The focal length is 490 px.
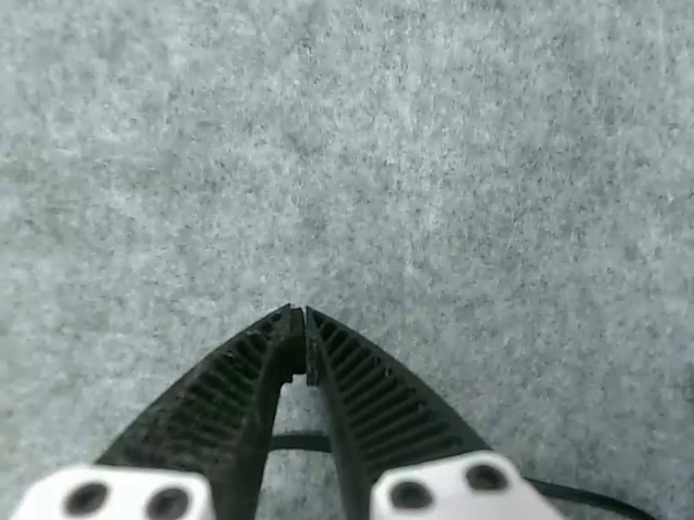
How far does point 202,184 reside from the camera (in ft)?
0.44

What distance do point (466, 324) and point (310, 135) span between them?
68 mm

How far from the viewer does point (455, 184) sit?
0.14 meters

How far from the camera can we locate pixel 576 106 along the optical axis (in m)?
0.14

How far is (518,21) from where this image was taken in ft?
0.46

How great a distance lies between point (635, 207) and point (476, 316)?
5.5cm

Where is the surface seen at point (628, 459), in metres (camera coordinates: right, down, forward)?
(0.079, 0.056, 0.135)

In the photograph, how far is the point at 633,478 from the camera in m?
0.14

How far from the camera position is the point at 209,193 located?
0.14 m

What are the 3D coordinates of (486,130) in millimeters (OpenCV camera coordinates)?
(41, -35, 139)

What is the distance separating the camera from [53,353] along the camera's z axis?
0.13 m

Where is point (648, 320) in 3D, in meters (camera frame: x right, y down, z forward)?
(0.086, 0.018, 0.138)

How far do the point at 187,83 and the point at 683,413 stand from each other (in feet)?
0.54

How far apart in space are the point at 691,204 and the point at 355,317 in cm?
10.1

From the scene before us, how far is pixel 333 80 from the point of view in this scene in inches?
5.42

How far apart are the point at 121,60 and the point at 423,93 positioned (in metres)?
0.08

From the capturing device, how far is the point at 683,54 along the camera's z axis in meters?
0.14
